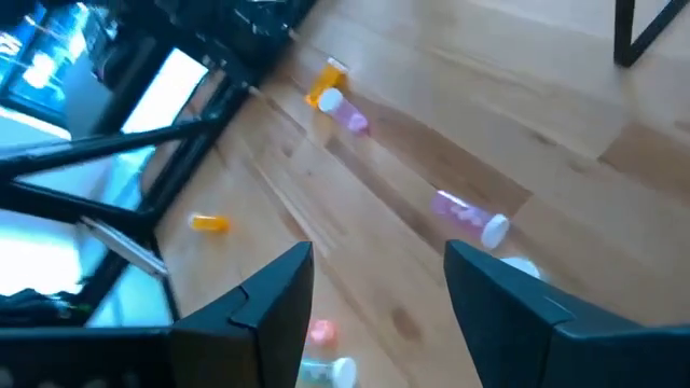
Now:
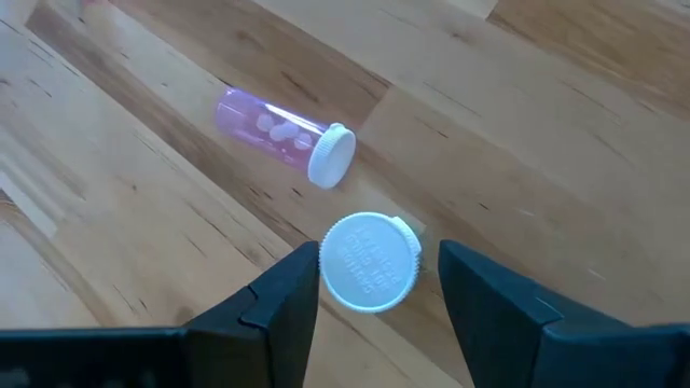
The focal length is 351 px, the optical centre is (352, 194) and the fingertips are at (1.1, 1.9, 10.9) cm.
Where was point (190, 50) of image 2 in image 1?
[414, 166]
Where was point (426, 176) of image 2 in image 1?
[552, 247]
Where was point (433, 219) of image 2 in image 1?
[555, 272]
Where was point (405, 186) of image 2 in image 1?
[538, 252]
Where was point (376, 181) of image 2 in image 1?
[520, 247]
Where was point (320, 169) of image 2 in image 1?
[487, 238]
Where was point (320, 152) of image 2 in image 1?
[489, 229]
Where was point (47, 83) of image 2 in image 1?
[334, 176]
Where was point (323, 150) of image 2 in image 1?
[491, 228]
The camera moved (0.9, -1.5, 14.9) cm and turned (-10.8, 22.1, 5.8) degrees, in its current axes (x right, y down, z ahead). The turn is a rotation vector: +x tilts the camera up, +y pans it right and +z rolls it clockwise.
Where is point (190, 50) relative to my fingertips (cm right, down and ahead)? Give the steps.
Same point in image 1: (414, 166)
Lens distortion: small
Without the rotation = (414, 166) rotated by (10.8, -22.1, -5.8) degrees = (270, 97)
Disparity in x = 270 - 190 = 80 px
Pixels from centre = 270 - 352 = -82 px
Depth = (focal length * move right - pixels from centre * move ahead) / disparity = (351 * 0.9 - (-82) * 14.9) / 80 = (315.9 - (-1221.8)) / 80 = 1537.7 / 80 = 19.2 cm
Right of the camera ~ -9.0 cm
Down from the camera ~ -8.0 cm
Offset = (right, down, depth) - fingertips = (-9.0, -8.0, 19.2) - (1.1, 1.9, 10.9) = (-10.1, -9.9, 8.3) cm
Would the fingertips close on that exact spot? no
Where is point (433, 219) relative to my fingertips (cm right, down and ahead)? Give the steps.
Same point in image 1: (555, 272)
Lens distortion: small, but the parallax is too slight for a reliable depth
Depth ~ 15.0 cm
Right of the camera = (x - centre x) * depth / focal length = (433 - 352) * 15.0 / 351 = 3.5 cm
Down from the camera = (y - centre y) * depth / focal length = (219 - 194) * 15.0 / 351 = 1.1 cm
Offset = (right, down, depth) - fingertips = (3.5, 1.1, 15.0) - (1.1, 1.9, 10.9) = (2.4, -0.8, 4.1) cm
Would the fingertips close on that exact spot? no
